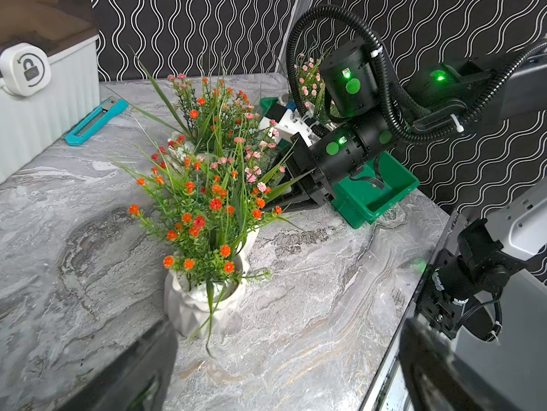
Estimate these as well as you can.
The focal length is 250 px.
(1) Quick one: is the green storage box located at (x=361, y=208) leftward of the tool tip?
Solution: No
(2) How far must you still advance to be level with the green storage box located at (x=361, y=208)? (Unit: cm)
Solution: 36.8cm
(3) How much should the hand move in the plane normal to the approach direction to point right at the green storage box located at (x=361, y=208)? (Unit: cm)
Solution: Right by 14.2cm; down by 16.2cm
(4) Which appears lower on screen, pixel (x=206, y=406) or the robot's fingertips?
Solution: Pixel (x=206, y=406)
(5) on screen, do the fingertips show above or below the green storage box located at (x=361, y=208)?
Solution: Below
